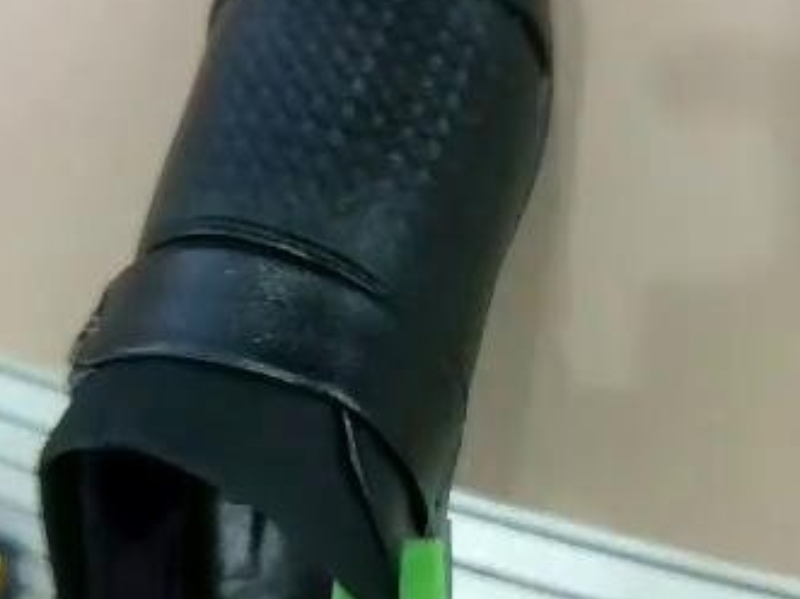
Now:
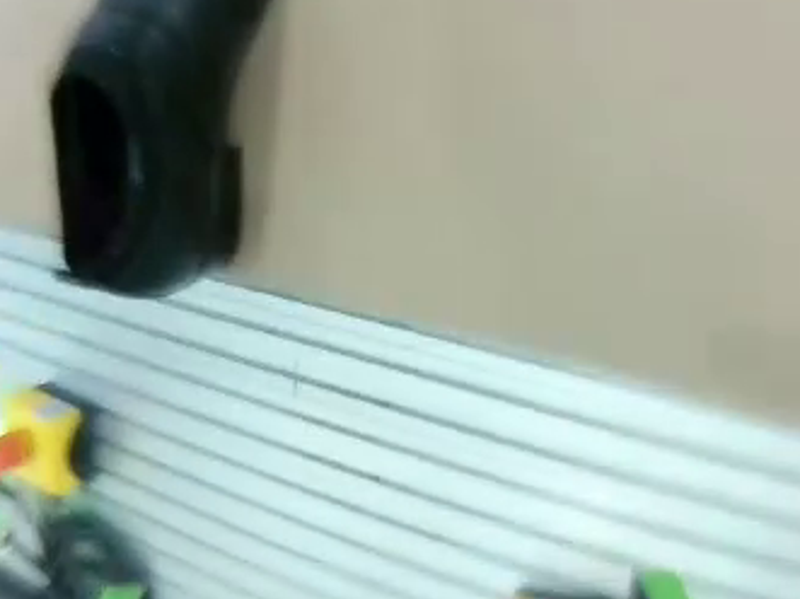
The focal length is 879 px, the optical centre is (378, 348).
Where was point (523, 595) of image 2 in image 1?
out of view
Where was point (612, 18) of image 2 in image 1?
out of view
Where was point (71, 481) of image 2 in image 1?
out of view
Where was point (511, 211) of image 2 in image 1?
out of view
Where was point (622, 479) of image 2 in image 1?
out of view
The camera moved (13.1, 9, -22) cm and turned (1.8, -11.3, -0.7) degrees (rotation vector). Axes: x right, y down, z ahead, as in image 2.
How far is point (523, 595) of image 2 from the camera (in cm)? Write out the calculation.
Match in image 1: out of view, so can't triangulate
Depth by eye: about 60.4 cm
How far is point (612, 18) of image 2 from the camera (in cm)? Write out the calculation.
Match in image 1: out of view, so can't triangulate
Depth by eye: about 35.1 cm
